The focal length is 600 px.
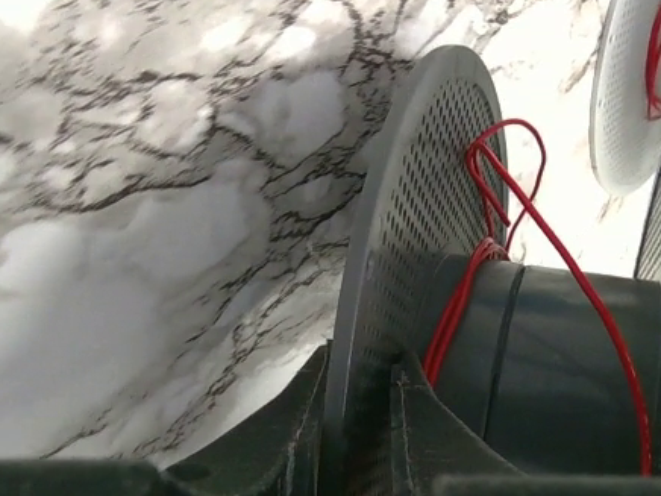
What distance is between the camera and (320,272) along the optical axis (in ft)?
0.62

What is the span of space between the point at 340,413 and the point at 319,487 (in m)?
0.01

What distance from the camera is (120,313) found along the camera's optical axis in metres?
0.14

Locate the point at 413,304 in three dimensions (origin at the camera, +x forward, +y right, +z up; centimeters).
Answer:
(14.6, 2.1, -1.4)

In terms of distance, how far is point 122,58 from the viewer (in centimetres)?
12.3

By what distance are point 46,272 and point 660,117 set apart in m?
0.35

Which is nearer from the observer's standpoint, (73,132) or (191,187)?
(73,132)

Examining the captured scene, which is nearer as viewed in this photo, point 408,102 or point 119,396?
point 408,102

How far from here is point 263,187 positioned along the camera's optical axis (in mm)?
159

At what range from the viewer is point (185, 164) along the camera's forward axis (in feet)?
0.46

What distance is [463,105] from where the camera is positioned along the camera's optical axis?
0.533 ft

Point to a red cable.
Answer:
(629, 372)

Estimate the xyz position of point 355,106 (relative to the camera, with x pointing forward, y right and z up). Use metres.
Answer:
(0.173, 0.007, 0.040)

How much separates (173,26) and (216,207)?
0.138 ft

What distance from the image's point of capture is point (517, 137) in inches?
9.60

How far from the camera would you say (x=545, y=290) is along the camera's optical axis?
0.518 feet

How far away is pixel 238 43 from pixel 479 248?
89mm

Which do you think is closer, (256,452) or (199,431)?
(256,452)
